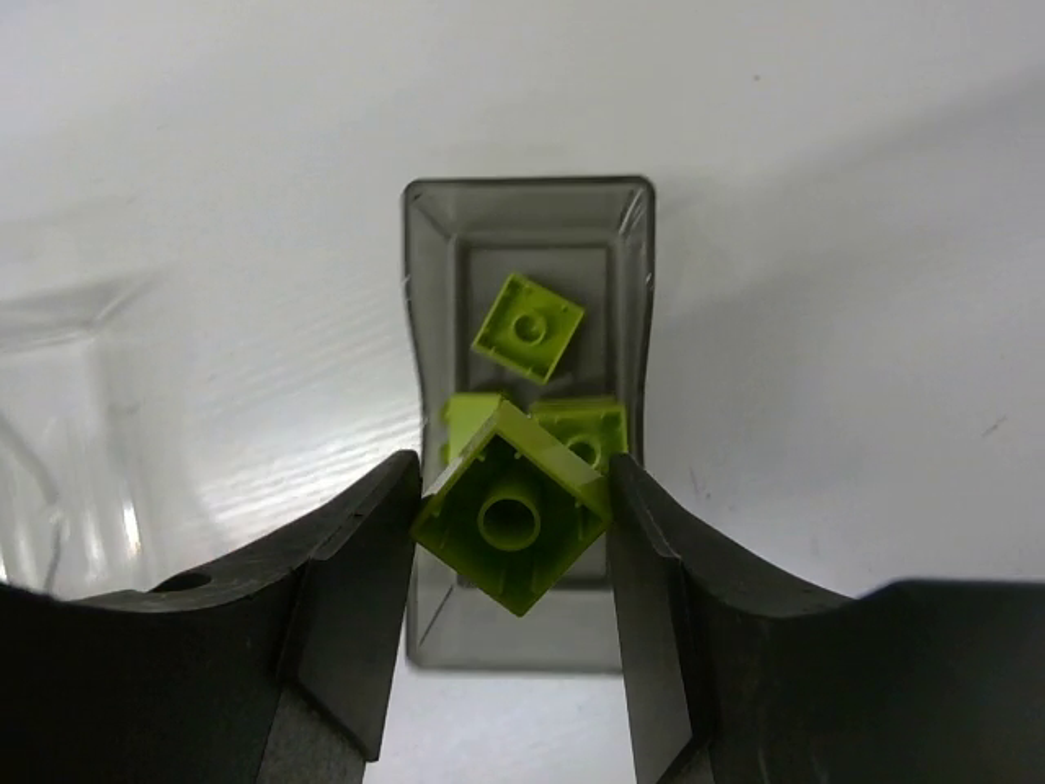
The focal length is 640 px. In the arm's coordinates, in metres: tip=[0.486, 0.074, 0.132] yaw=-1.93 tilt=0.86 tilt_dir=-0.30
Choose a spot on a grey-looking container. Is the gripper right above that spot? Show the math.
Grey-looking container: at (575, 236)
Where the gripper would land: (511, 469)
Gap right in the image ≈ 0.012 m
Gap up in the image ≈ 0.080 m
Image right, in the arm's axes = (cos(yaw), sin(yaw)) = (cos(-1.93), sin(-1.93)) = (-0.352, -0.936)
Image up, in the arm's axes = (-sin(yaw), cos(yaw)) = (0.936, -0.352)
Move = gap right · image right + gap up · image up = 0.012 · (-0.352, -0.936) + 0.080 · (0.936, -0.352) = (0.071, -0.039) m
Target = tip + move = (0.486, 0.074) + (0.071, -0.039) = (0.557, 0.035) m
Distance to move = √(0.071² + (-0.039)²) = 0.081 m
Lined up (within 0.02 m)? 0.081 ≥ 0.02, so no
